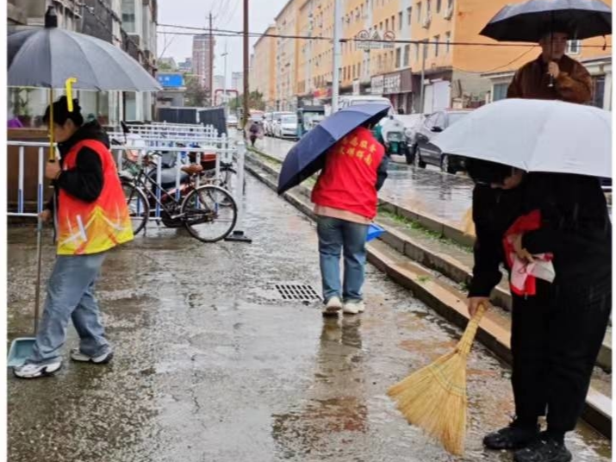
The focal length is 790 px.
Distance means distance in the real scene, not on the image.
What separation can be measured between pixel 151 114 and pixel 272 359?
3266 cm

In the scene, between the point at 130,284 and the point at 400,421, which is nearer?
the point at 400,421

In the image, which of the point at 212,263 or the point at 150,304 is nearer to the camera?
the point at 150,304

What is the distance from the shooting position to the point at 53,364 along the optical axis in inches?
194

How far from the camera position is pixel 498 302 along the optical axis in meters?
6.70

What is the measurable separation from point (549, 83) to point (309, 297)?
3.21 meters

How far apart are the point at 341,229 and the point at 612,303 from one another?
3.00 metres

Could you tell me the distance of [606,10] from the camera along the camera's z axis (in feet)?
17.6

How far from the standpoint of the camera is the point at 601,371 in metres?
5.12

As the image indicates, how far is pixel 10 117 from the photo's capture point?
11789mm

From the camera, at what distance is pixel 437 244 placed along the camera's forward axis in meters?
9.37

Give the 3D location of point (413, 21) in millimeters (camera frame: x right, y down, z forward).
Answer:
(6968, -13794, 52156)

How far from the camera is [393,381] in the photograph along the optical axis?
5.11m

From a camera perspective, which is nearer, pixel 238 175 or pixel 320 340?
pixel 320 340

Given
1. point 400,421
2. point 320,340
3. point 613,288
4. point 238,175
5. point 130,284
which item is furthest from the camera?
point 238,175

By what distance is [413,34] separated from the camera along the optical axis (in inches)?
2058

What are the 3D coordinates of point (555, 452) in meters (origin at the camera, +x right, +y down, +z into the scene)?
(1.19, 1.06, 3.80)

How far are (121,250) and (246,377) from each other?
4.41m

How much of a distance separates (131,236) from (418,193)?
10851 millimetres

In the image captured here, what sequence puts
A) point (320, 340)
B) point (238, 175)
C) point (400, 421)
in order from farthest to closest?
point (238, 175) > point (320, 340) > point (400, 421)

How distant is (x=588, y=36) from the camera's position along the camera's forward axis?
568cm

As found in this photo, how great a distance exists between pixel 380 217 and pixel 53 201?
7287mm

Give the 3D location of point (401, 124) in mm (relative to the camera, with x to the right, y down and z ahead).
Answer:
(3380, -3865, 28812)
